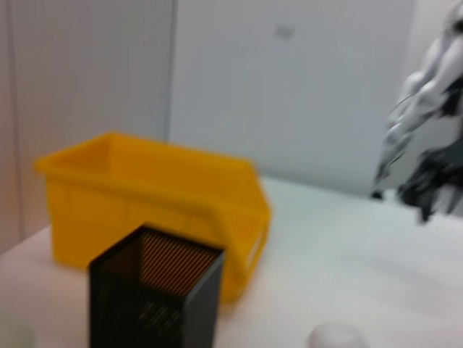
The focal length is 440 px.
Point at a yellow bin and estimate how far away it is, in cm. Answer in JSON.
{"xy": [114, 183], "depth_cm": 40.8}
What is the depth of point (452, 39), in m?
1.767
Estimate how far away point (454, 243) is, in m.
0.640
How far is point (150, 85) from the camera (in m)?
0.744
